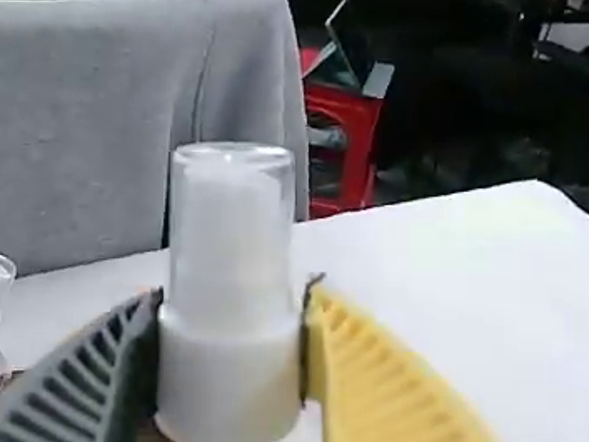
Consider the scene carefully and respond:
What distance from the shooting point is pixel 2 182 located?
541mm

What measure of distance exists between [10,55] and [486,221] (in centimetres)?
44.5

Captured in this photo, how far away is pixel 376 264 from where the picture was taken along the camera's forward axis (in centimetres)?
63.9

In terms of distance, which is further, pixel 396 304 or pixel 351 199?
pixel 351 199

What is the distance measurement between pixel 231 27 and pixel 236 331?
51.4cm

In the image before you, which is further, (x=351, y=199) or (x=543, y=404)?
(x=351, y=199)

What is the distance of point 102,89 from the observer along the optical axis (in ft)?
1.790

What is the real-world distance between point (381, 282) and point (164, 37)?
0.260m

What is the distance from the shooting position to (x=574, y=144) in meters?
1.683

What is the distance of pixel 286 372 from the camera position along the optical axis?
11.8cm

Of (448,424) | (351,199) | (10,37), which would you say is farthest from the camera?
(351,199)

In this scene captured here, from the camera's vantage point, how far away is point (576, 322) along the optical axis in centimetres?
60.7

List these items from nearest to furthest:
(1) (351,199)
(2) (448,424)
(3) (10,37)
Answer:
(2) (448,424), (3) (10,37), (1) (351,199)

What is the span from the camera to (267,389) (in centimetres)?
11.6

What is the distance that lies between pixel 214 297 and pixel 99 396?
0.075 feet

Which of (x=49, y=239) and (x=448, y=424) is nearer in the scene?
(x=448, y=424)

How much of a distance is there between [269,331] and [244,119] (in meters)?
0.548

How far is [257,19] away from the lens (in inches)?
23.92

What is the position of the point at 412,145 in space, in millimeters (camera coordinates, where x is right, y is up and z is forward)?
(306, 195, 1963)

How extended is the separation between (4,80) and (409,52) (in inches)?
59.36

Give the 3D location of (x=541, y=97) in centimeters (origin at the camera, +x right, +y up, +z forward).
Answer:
(54.3, 27.3, 168.3)

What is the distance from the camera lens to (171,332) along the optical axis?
11.6 centimetres

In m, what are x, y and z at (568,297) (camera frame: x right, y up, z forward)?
(0.219, -0.060, 0.632)
